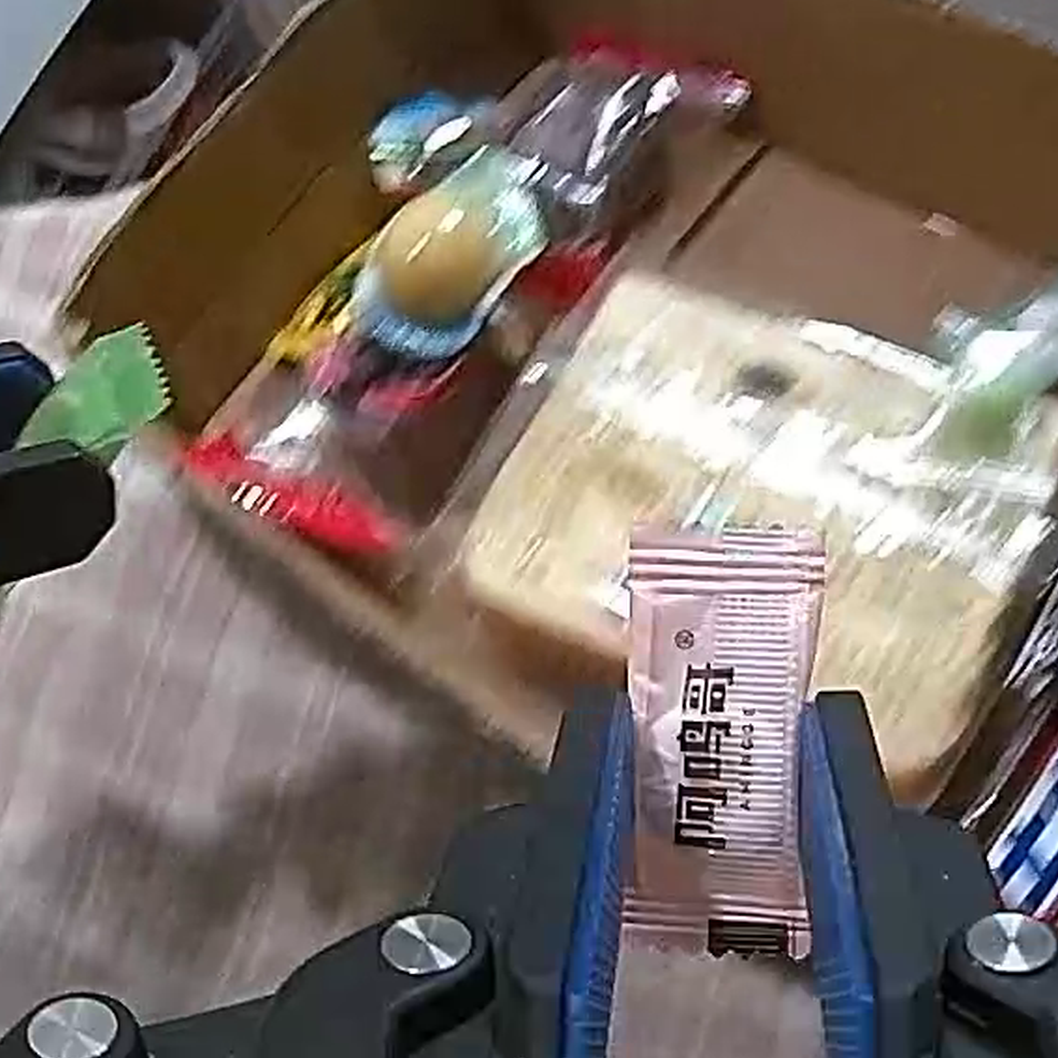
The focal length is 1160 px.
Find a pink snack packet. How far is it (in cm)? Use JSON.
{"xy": [718, 602], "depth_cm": 12.1}
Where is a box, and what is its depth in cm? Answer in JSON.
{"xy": [928, 156], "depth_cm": 26.6}
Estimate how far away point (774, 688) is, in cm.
11.9
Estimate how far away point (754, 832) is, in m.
0.115
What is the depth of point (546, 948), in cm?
7.8
